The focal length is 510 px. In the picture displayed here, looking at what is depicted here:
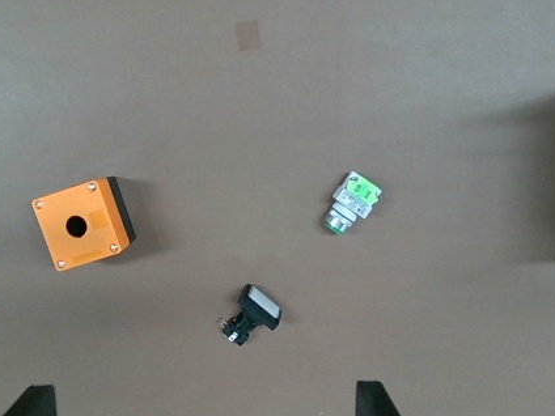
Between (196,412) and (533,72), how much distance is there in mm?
529

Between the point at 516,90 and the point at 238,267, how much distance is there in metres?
0.351

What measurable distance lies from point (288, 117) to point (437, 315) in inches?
10.96

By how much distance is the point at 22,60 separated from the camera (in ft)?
1.723

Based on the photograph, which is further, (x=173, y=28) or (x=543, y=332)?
(x=543, y=332)

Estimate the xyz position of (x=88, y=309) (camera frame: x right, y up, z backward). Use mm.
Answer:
(-217, -116, -567)

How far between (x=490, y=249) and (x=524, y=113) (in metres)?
0.150

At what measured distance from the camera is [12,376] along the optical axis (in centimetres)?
57.6

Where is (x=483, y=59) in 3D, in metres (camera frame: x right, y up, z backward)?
(0.215, 0.156, -0.544)

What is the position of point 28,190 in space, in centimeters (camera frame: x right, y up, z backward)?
(-27.8, 2.0, -54.5)

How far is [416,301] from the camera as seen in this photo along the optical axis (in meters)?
0.580

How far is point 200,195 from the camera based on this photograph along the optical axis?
55.3cm

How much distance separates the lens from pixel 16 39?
1.711 feet

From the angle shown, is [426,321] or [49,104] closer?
[49,104]

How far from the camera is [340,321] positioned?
0.580m

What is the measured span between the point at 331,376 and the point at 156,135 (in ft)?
1.105

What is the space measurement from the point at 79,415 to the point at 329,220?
374 mm

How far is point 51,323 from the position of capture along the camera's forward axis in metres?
0.568

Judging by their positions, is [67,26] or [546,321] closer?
[67,26]

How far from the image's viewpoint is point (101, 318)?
569 millimetres

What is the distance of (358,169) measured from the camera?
1.824 feet
